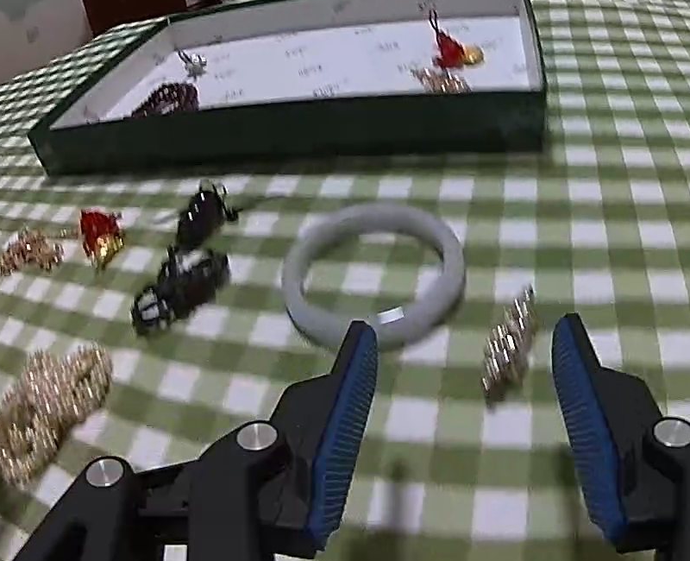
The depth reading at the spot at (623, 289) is 17.1 centimetres.
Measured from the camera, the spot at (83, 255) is 25.5 centimetres away.
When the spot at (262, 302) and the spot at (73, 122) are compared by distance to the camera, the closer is the spot at (262, 302).
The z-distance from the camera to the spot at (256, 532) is 6.7 centimetres.
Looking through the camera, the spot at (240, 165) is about 28.3 centimetres away.
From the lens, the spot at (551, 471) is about 13.4 centimetres away.
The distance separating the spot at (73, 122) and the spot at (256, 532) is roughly 37.1 centimetres.
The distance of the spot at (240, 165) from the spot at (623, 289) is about 20.4 centimetres.
